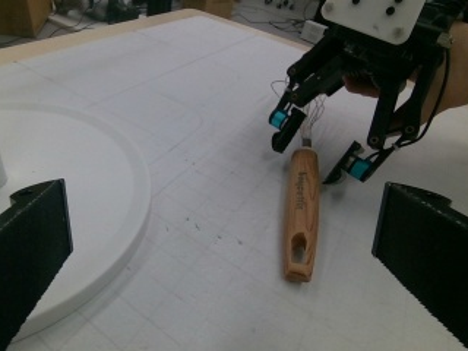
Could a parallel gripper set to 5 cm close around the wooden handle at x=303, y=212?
Yes.

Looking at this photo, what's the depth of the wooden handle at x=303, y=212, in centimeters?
21.8

